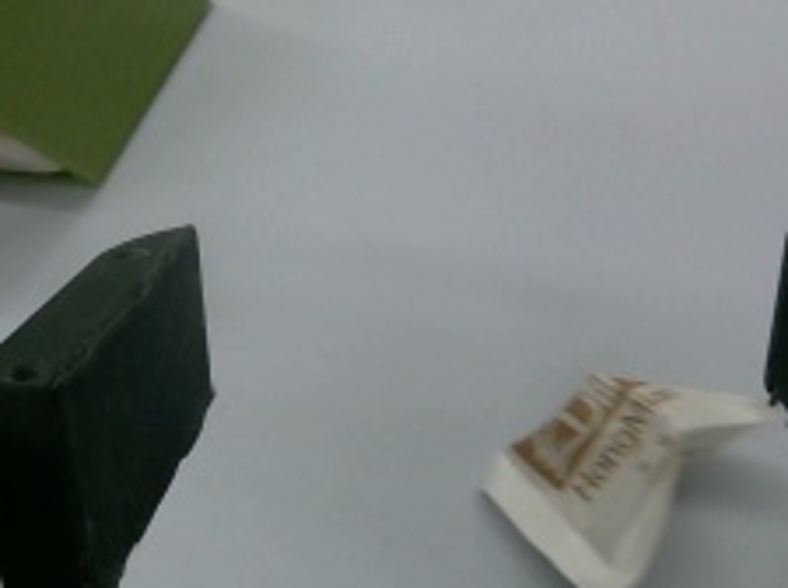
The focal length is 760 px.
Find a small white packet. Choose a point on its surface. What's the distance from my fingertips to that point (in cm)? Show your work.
Where the fingertips would meet: pixel (486, 267), depth ≈ 11.2 cm
Small white packet: pixel (611, 477), depth ≈ 17.9 cm
Ahead = object depth - fingertip depth = 17.9 - 11.2 = 6.7 cm
Right of the fingertips ≈ 3.5 cm
Down from the fingertips ≈ 5.3 cm
Total distance = sqrt(ahead^2 + right^2 + down^2) = sqrt(6.7^2 + 3.5^2 + 5.3^2) = 9.2 cm
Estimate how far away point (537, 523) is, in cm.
18.5
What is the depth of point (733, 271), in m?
0.233
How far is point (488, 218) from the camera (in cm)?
25.4
